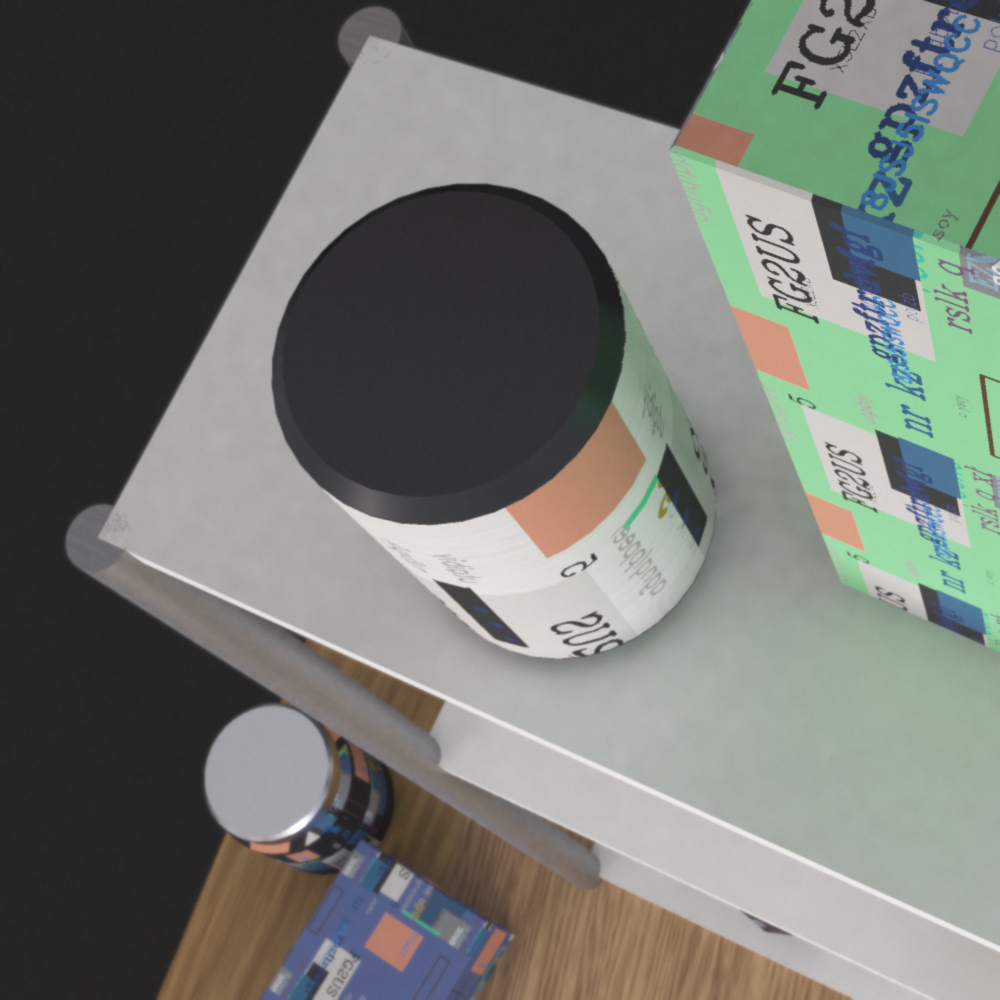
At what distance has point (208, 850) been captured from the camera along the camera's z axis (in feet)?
5.932

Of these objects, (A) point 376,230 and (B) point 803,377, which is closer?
(B) point 803,377

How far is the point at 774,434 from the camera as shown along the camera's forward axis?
47.9 centimetres

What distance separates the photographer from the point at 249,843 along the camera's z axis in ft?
3.289

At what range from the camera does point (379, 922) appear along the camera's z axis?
1002 mm

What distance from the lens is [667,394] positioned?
42.1 centimetres

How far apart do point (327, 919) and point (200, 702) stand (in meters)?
0.873

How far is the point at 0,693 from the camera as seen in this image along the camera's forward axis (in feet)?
6.316

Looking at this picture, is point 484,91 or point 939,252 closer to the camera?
point 939,252

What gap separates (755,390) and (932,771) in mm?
104

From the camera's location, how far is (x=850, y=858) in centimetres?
44.0

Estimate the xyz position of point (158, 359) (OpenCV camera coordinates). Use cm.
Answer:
(-35.1, -14.4, 200.5)

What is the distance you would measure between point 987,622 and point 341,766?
2.017 ft

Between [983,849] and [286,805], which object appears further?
[286,805]

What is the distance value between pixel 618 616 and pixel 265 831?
22.47 inches

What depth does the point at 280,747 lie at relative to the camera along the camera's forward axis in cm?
99.6

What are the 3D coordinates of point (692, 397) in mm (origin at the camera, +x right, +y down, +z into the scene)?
(48, -26, 488)

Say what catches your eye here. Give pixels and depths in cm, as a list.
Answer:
- jar [296, 788]: 98.6 cm
